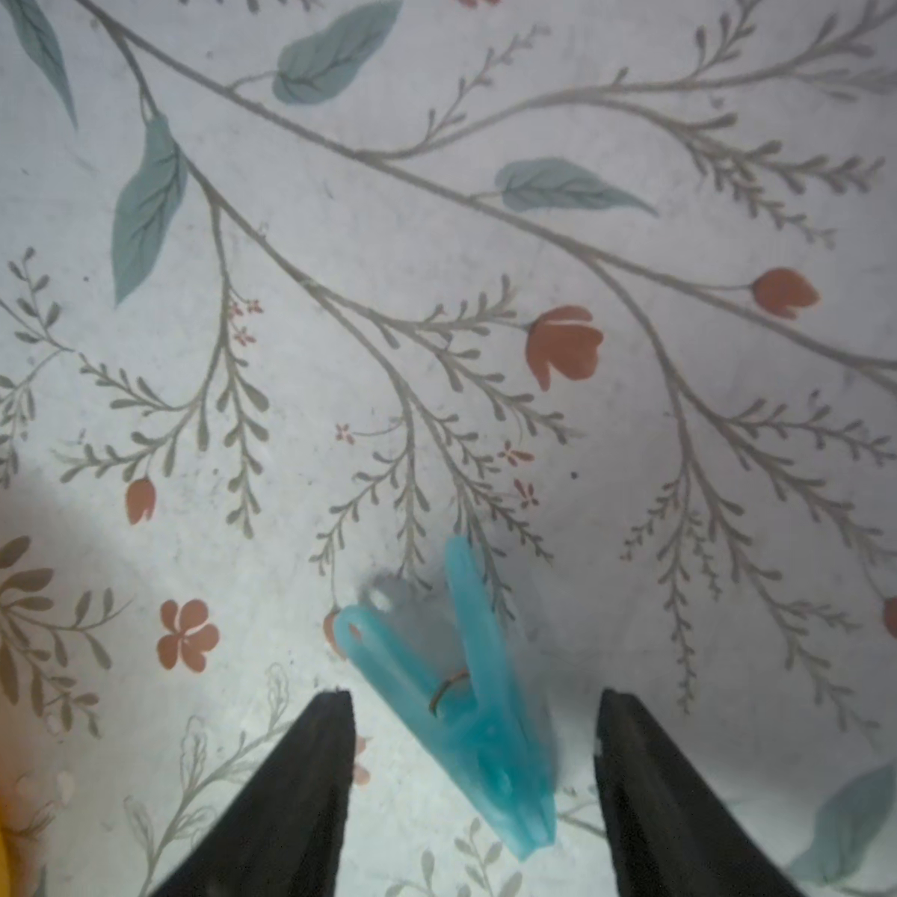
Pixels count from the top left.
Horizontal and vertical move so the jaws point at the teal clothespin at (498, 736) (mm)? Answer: 5mm to the right and 6mm down should do it.
